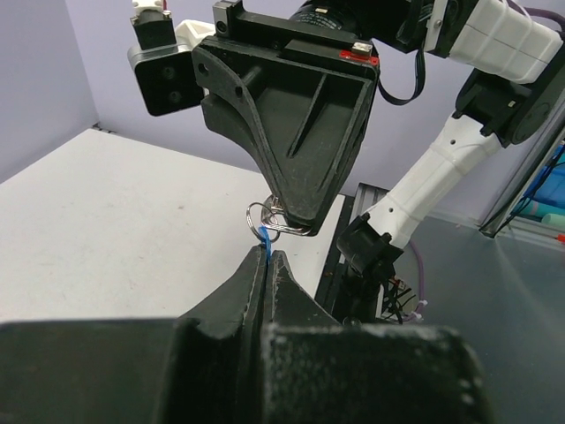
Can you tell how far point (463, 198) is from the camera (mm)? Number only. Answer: 749
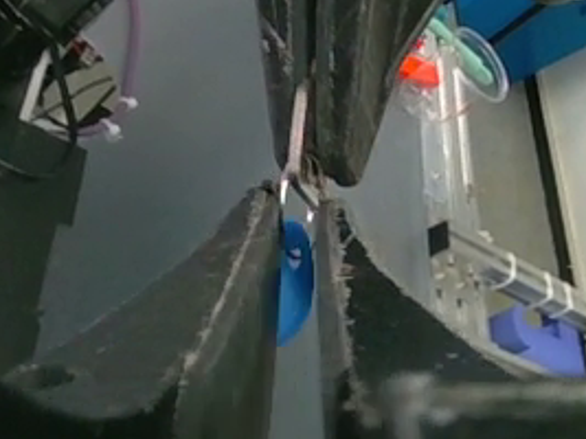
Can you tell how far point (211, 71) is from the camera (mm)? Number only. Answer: 750
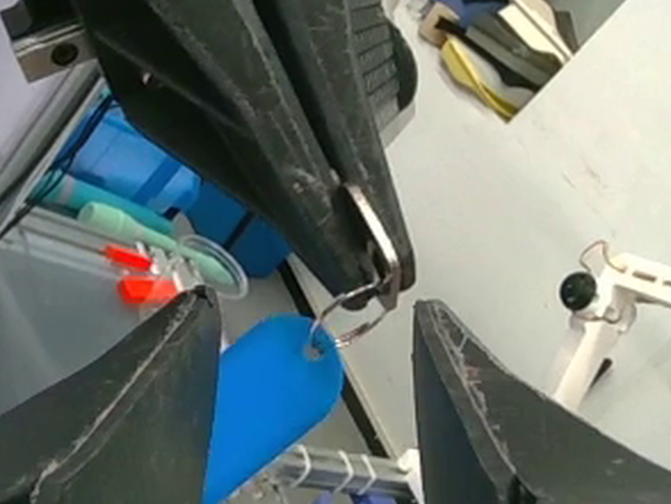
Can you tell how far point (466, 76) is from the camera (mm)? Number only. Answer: 2785
